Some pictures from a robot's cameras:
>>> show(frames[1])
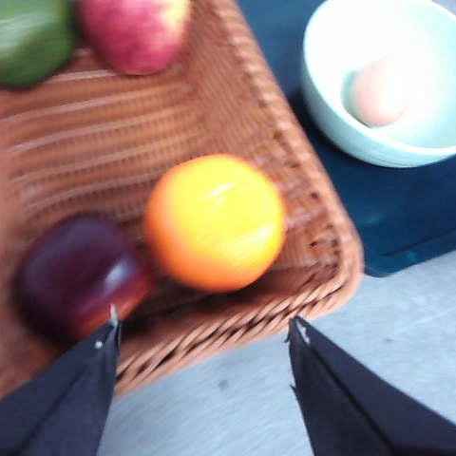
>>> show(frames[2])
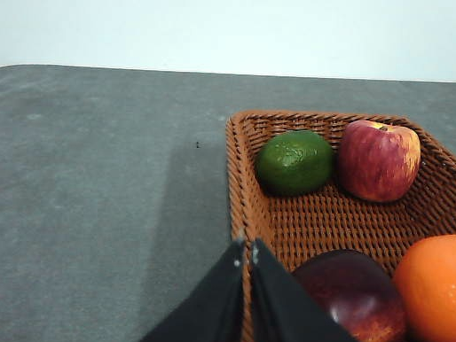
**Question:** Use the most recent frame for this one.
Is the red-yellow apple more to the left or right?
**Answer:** right

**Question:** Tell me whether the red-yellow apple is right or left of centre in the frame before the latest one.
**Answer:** left

